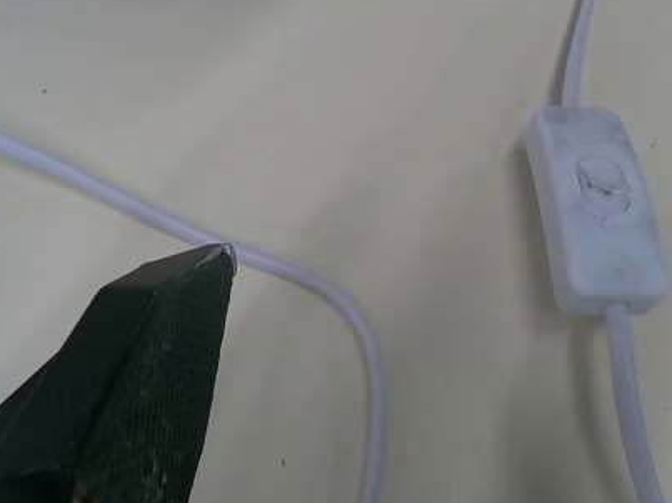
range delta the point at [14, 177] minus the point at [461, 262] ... 0.03 m
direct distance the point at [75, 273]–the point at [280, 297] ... 0.06 m
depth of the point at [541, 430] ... 0.16 m
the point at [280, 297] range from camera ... 0.18 m
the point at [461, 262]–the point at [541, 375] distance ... 0.04 m
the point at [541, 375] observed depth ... 0.16 m
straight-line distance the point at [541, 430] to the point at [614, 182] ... 0.06 m
